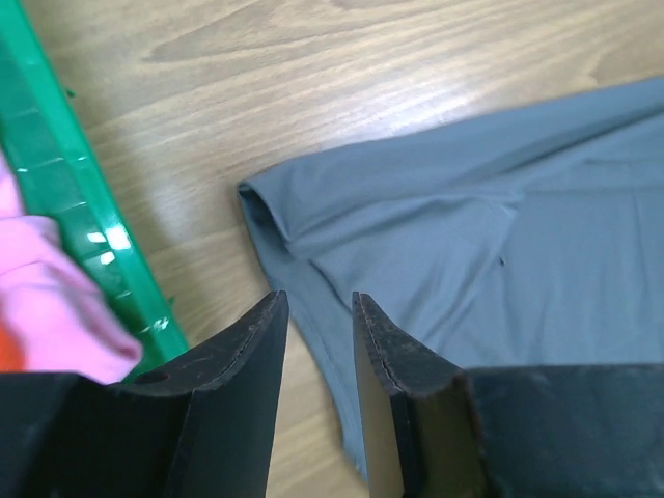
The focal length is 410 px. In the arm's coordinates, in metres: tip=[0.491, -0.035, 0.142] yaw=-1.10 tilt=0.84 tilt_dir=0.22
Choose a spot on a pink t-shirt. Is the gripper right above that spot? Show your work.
Pink t-shirt: at (43, 301)
Going straight down, the gripper lands at: (274, 264)
Error right in the image ≈ -0.125 m
Error up in the image ≈ -0.012 m
Image right, in the arm's axes = (cos(yaw), sin(yaw)) = (cos(-1.10), sin(-1.10)) = (0.454, -0.891)
Image up, in the arm's axes = (-sin(yaw), cos(yaw)) = (0.891, 0.454)
Move = error right × image right + error up × image up = -0.125 × (0.454, -0.891) + (-0.012) × (0.891, 0.454) = (-0.067, 0.106) m
New position = tip + move = (0.491, -0.035) + (-0.067, 0.106) = (0.424, 0.071) m
Distance to move = √((-0.067)² + 0.106²) = 0.125 m
Lined up (within 0.02 m)? 0.125 ≥ 0.02, so no
